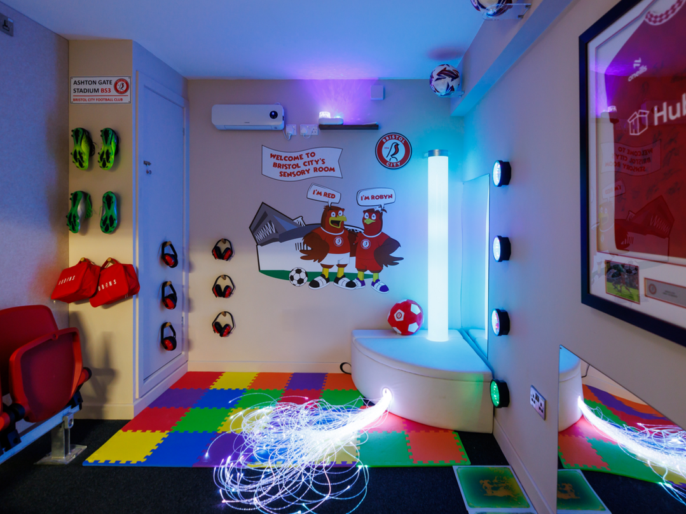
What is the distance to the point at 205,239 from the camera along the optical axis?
3333 millimetres

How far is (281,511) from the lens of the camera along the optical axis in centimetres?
173

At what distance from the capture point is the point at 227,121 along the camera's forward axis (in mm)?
3168

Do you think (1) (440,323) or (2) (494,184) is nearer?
(2) (494,184)

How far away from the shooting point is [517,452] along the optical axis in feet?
6.03

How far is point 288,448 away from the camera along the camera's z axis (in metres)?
2.18

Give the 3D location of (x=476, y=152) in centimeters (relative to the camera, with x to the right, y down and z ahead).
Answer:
(102, -79, 260)

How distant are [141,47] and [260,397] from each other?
2.74m

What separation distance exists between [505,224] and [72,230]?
2.86m

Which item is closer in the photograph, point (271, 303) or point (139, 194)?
point (139, 194)

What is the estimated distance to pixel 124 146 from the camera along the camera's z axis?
2621mm

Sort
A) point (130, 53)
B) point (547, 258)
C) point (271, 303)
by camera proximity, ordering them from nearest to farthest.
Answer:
1. point (547, 258)
2. point (130, 53)
3. point (271, 303)

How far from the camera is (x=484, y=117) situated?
95.5 inches

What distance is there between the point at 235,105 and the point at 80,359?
2218 millimetres

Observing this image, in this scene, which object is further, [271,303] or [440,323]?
[271,303]

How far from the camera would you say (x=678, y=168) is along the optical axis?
800mm

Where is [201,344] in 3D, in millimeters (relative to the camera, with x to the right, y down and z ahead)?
(-1271, 805, 3370)

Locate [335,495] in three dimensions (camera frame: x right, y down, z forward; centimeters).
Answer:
(-3, 121, 180)

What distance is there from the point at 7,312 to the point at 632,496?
298 centimetres

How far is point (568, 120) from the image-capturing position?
134 centimetres

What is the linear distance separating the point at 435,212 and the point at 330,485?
72.5 inches

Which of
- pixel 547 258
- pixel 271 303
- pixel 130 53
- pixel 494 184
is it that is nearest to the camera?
pixel 547 258

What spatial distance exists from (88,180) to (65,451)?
1.72m
